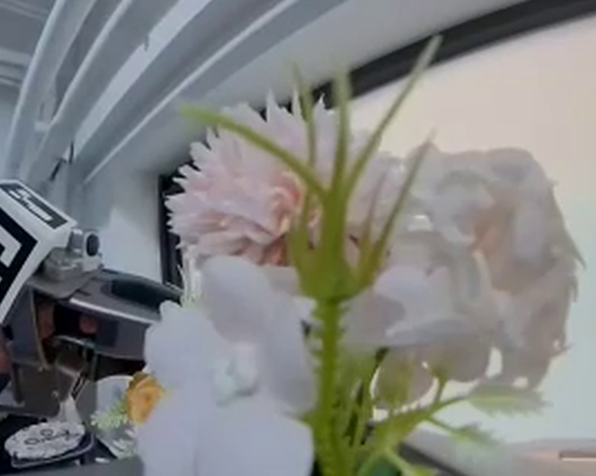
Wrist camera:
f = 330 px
**Depth check: which is nearer the camera, the spot at pixel x=27, y=319 or the spot at pixel x=423, y=103?
A) the spot at pixel x=423, y=103 B) the spot at pixel x=27, y=319**
B

**Distance of the spot at pixel x=92, y=25 from the lens?
A) 239.4 cm B) 112.2 cm**
B

**What's the camera's distance to the spot at pixel x=363, y=90?
A) 159.9 cm B) 56.8 cm C) 113.3 cm D) 80.2 cm**
C

**How much extra depth does the spot at pixel x=230, y=67 have over the spot at pixel x=499, y=5?
A) 33.2 cm B) 16.0 cm C) 7.7 cm**
A

**Depth of the spot at pixel x=510, y=103 from the viewer?
A) 82.5 cm B) 157.2 cm**
A

**Please estimate how far the spot at pixel x=363, y=90 lies from the spot at pixel x=423, y=103.
A) 12.2 cm B) 6.4 cm C) 23.0 cm**
C

**How far apart are the spot at pixel x=92, y=25 and the spot at pixel x=510, y=103 in real space, point to point?
A) 151.8 cm B) 76.5 cm C) 301.3 cm D) 598.0 cm**
A

